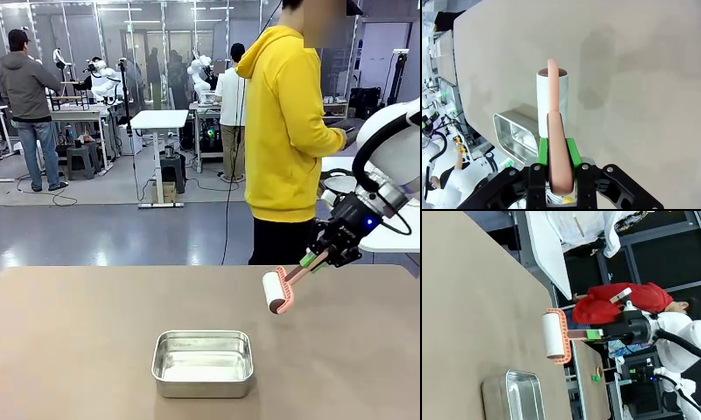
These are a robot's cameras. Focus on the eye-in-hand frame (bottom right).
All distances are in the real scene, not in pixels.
how far is it pixel (698, 224) to pixel (494, 338)
Reply in plain English.
4.76 meters or so.
how far is it pixel (580, 385) to pixel (470, 400)
Reply in plain English.
1.60 meters or so.
how far is it pixel (611, 270) to pixel (620, 265)
Reply in plain English.
0.14 meters or so.
What is the distance between the camera and pixel (620, 265)? Reply in plain English.
4.95 meters or so.
Let me know the depth of pixel (611, 270). Reply in plain English.
Close to 4.96 meters.
